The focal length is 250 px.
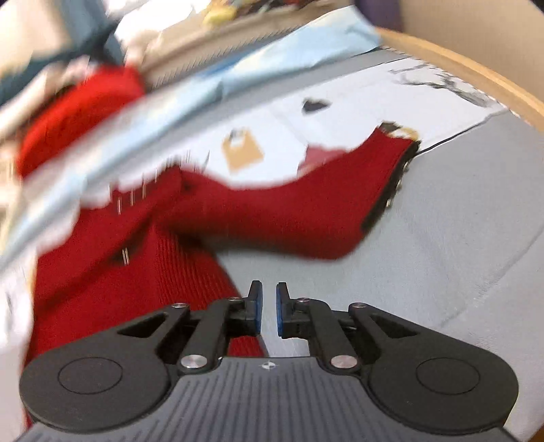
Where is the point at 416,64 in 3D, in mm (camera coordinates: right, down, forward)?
(367, -416, 461)

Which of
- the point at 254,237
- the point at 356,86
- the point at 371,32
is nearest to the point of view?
the point at 254,237

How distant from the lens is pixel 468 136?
0.290m

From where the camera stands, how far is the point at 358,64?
1.717 feet

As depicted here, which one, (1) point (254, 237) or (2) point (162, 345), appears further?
(1) point (254, 237)

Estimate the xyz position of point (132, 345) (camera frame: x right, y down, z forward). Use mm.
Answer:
(-39, 33, 59)

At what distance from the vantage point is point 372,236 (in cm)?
25.3

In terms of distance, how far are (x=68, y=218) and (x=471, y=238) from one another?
807mm

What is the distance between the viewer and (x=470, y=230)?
0.707ft

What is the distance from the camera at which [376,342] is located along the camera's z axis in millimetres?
64

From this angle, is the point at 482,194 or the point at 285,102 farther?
the point at 285,102

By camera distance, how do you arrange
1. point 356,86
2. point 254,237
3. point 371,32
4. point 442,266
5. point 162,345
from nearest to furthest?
1. point 162,345
2. point 442,266
3. point 254,237
4. point 356,86
5. point 371,32

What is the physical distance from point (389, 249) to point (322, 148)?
0.625 feet

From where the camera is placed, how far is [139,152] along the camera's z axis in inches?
22.29

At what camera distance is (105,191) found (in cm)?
51.2

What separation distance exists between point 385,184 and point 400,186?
0.032 meters

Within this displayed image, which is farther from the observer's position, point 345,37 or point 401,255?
point 345,37

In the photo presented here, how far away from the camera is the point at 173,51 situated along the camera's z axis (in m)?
0.918

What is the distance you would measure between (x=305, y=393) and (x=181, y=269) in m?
0.235

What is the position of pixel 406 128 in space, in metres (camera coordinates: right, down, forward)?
(0.213, -0.159, 0.337)

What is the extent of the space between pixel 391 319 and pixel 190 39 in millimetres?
1298

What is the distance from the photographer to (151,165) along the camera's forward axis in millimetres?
499

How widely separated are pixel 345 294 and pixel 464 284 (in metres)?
0.123
